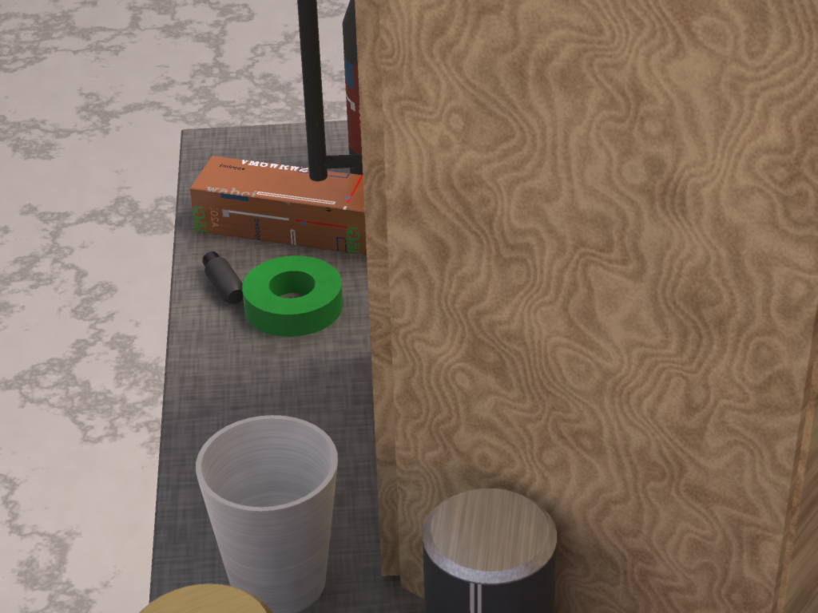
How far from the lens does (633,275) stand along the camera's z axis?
75.7 cm

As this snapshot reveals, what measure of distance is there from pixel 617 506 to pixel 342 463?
272 millimetres

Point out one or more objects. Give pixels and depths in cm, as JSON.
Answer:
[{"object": "plug", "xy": [223, 278], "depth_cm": 120.2}]

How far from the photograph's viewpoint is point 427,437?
0.904m

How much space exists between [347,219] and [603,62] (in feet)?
1.780

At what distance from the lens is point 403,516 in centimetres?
95.2

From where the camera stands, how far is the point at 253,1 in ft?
11.049

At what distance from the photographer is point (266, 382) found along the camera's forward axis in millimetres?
1137

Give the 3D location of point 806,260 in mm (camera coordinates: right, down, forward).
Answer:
(159, -18, 696)

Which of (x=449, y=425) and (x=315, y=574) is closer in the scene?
(x=449, y=425)

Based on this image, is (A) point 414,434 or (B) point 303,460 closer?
(A) point 414,434

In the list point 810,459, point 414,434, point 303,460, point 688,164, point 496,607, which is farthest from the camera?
point 303,460

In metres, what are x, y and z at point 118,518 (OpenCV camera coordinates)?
(-0.372, 0.272, 2.225)

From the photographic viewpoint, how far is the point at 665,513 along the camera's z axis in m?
0.822

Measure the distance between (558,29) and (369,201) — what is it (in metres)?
0.161

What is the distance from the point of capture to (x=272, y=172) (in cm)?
126.9

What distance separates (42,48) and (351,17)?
2.129 meters

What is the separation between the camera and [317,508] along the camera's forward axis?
926mm
